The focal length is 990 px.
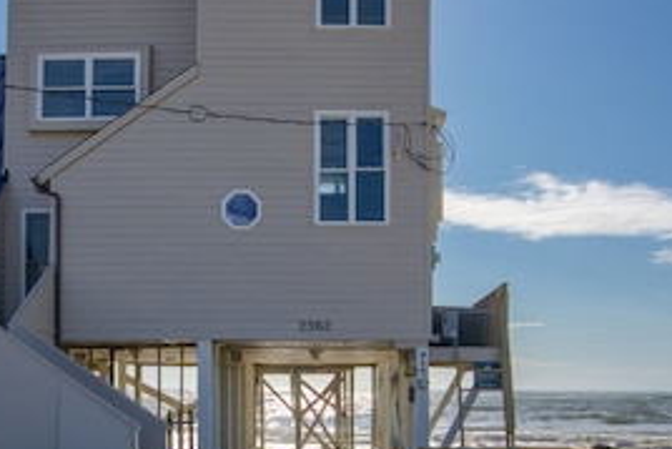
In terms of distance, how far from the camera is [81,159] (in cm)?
1694

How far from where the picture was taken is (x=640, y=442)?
151 ft

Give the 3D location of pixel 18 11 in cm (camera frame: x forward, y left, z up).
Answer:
(1856, 564, 378)

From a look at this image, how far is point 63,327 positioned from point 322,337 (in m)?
4.32

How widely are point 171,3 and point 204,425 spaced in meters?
7.59

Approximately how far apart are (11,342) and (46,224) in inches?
223

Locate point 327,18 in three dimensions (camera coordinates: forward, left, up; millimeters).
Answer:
(16764, 120, 3379)

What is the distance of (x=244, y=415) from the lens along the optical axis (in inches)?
960

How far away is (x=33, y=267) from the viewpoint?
59.5ft

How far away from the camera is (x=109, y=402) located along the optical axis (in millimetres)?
12939

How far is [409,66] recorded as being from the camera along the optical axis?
1661 centimetres

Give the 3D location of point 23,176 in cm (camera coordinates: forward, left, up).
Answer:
(1829, 555, 82)

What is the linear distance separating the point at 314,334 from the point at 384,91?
419cm

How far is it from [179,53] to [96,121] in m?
1.91

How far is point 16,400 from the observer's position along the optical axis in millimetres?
12702

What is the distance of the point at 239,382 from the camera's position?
23410 mm

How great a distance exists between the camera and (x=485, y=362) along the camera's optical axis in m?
17.0
